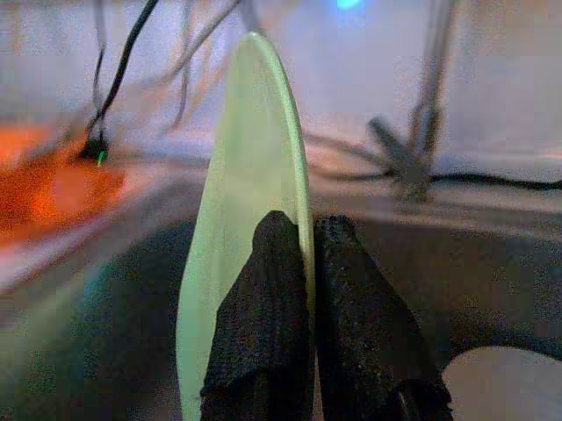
Operator: How far away does the spot at (32, 226) sit from the point where this was shot in millimeters? Reply in plain English.
Robot: From where the picture was taken, the spot at (32, 226) is about 295 mm away.
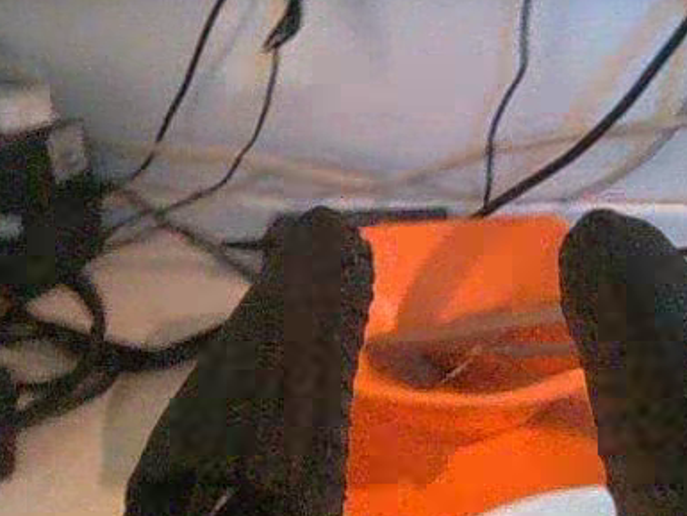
Operator: How far away does the spot at (148, 227) sit from the point where this was shot in millimeters? Reply in plain English.
Robot: From where the picture was taken, the spot at (148, 227) is about 569 mm away.
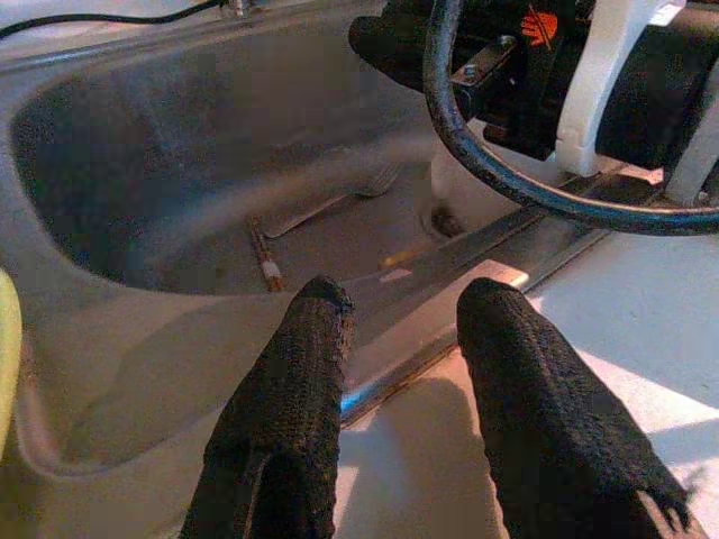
Operator: How far away does the spot at (674, 112) sit from the point where this was shot in millimeters? Reply in plain English.
Robot: From where the picture was taken, the spot at (674, 112) is about 115 mm away.
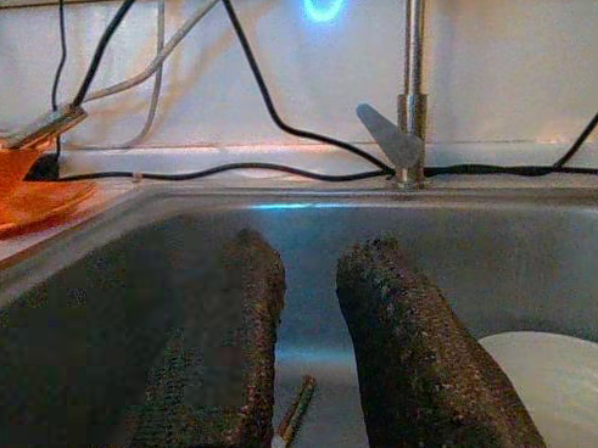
Operator: How far away does the spot at (84, 309) sit from the point where this was shot in millimeters? Reply in plain English.
Robot: From where the picture was taken, the spot at (84, 309) is about 327 mm away.
